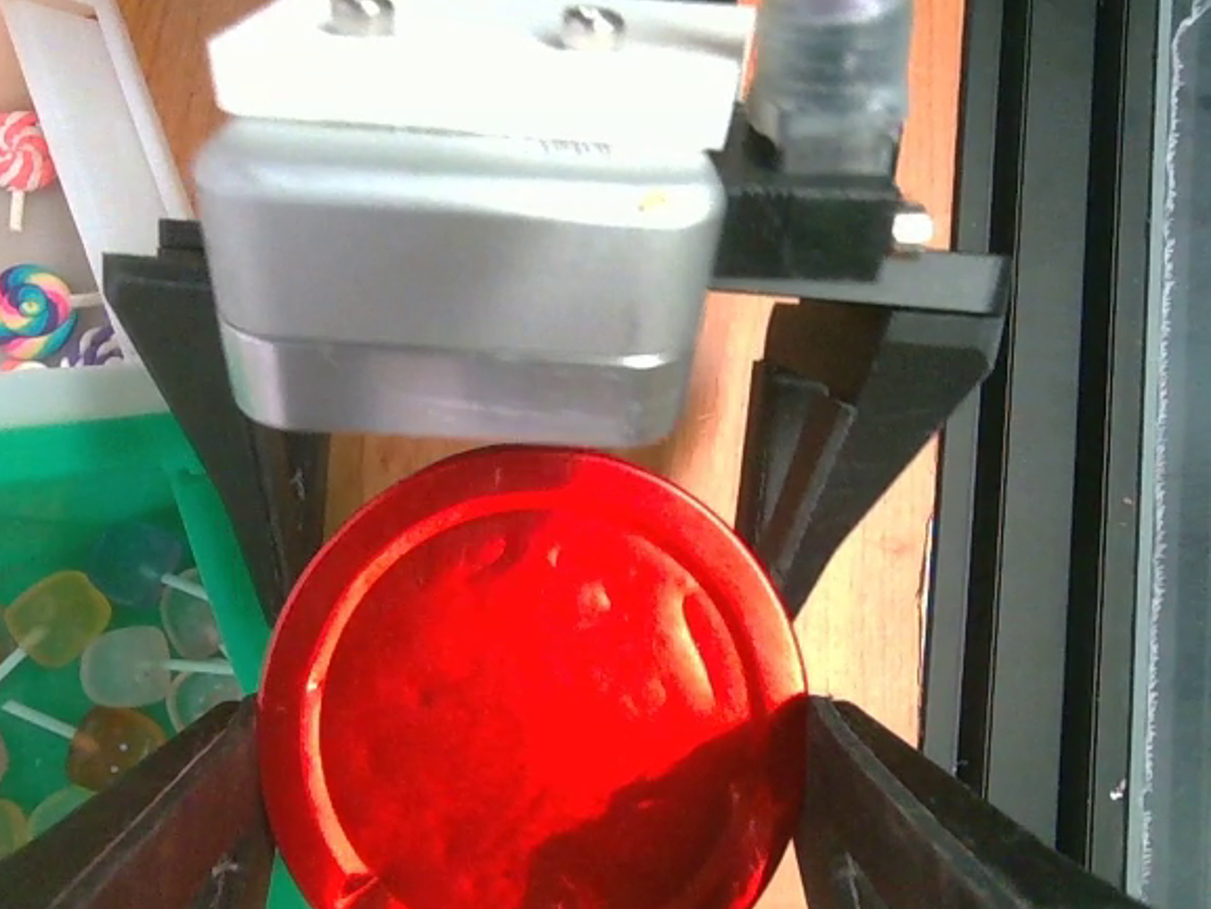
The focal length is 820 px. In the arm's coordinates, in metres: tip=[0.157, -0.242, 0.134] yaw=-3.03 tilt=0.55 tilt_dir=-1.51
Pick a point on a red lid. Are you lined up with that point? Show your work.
Red lid: at (532, 695)
Going straight down, the gripper lands at: (537, 753)
Gap right in the image ≈ -0.001 m
Gap up in the image ≈ 0.008 m
Image right, in the arm's axes = (cos(yaw), sin(yaw)) = (cos(-3.03), sin(-3.03)) = (-0.994, -0.111)
Image up, in the arm's axes = (-sin(yaw), cos(yaw)) = (0.111, -0.994)
Move = gap right · image right + gap up · image up = -0.001 · (-0.994, -0.111) + 0.008 · (0.111, -0.994) = (0.002, -0.008) m
Goal = tip + move = (0.157, -0.242) + (0.002, -0.008) = (0.159, -0.250) m
Length of the move = √(0.002² + (-0.008)²) = 0.008 m
Lined up (within 0.02 m)? 0.008 < 0.02, so yes
